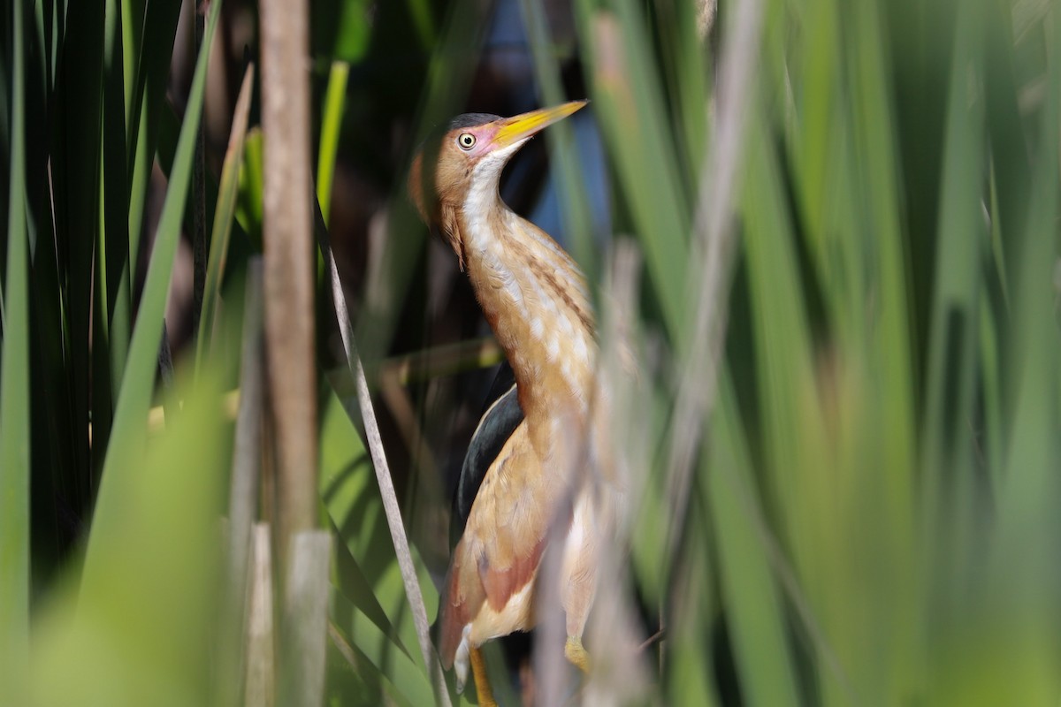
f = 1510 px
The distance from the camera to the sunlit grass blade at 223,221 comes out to 68.8 centimeters.
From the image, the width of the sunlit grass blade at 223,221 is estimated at 0.8 centimeters.
